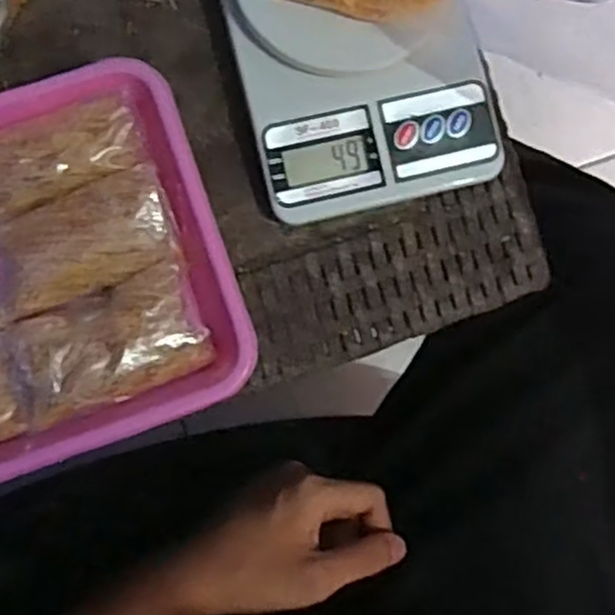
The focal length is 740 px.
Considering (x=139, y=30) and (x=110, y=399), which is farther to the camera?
(x=139, y=30)

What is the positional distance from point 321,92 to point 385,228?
0.081 metres

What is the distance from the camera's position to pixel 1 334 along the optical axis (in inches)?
13.88

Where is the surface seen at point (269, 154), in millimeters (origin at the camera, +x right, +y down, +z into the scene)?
(-21, -81, 380)

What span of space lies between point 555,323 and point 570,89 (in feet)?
1.667

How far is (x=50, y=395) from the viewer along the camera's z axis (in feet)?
1.135

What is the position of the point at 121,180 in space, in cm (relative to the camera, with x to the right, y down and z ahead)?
(-9.4, -6.4, 36.0)

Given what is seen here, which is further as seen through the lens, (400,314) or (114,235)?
(400,314)

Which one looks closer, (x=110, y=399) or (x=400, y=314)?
(x=110, y=399)

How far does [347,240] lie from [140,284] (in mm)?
114

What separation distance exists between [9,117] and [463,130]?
23.5 cm

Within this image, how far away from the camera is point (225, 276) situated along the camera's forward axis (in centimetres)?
36.0

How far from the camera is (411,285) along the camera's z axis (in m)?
0.406

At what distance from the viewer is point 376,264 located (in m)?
0.404

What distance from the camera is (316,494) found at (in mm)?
433

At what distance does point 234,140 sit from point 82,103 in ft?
0.277

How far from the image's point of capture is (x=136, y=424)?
0.357m

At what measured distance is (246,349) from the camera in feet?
1.180

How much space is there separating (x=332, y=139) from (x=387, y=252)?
0.224ft

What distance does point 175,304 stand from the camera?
0.361 meters

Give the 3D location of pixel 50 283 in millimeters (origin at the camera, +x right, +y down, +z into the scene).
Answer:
(-126, -12, 353)
